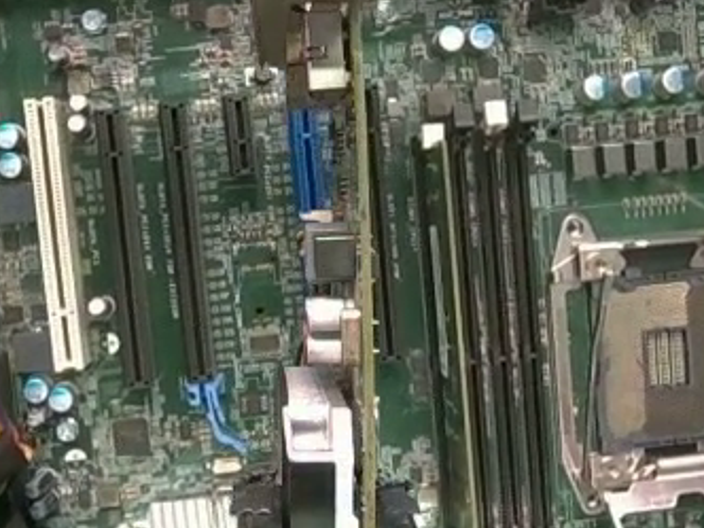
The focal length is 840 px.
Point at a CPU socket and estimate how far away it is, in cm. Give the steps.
Position in the image: (662, 357)
Endpoints: (653, 237), (675, 474)
Size in the image = √((675 − 653)² + (474 − 237)²) = 238 px
Actual size ≈ 8.1 cm
Depth = focal length × actual size ÷ size in the image = 840 × 8.1 ÷ 238 = 28.6 cm
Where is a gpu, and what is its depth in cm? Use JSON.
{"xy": [323, 437], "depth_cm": 13.8}
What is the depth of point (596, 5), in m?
0.273
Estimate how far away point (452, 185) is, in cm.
27.3
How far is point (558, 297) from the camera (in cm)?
27.8
